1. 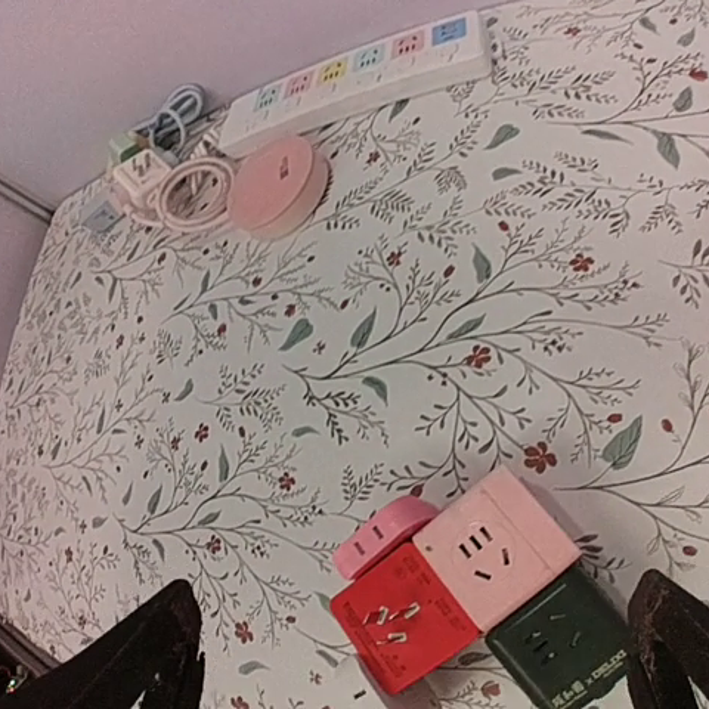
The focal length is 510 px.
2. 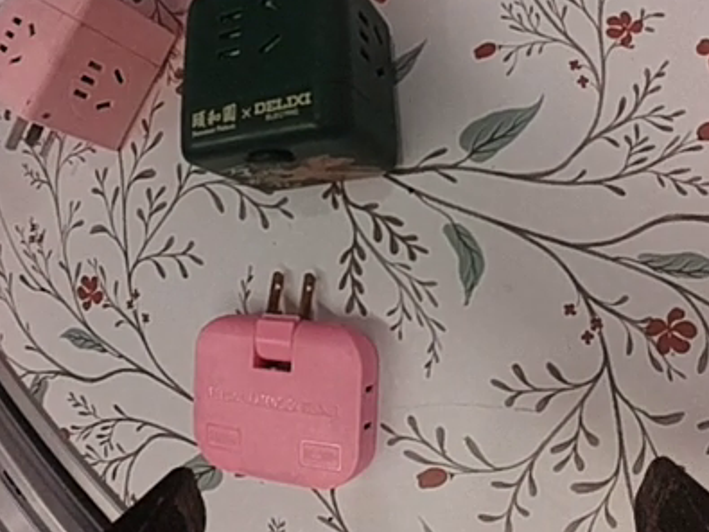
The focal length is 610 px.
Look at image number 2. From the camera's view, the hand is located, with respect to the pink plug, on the right.
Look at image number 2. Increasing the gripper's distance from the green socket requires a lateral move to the right.
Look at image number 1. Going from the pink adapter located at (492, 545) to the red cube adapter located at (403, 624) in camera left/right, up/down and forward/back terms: 4.1 cm left, 4.3 cm down and 0.3 cm forward.
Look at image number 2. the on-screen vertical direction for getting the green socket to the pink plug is down
